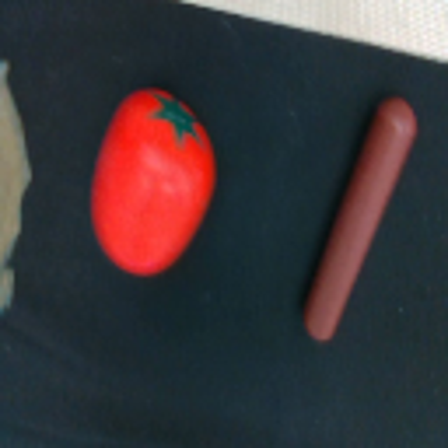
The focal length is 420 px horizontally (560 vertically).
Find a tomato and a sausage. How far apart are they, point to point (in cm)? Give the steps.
Tomato: at (155, 176), depth ~ 18.3 cm
Sausage: at (393, 131), depth ~ 20.1 cm
Offset in the image plane ~ 11.0 cm
Depth offset = 20.1 - 18.3 = 1.8 cm
Total distance = sqrt(offset in the image plane**2 + depth offset**2) = sqrt(11.0**2 + 1.8**2) = 11.1 cm
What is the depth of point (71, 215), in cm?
22.1
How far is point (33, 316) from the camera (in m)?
0.243
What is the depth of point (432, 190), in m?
0.222
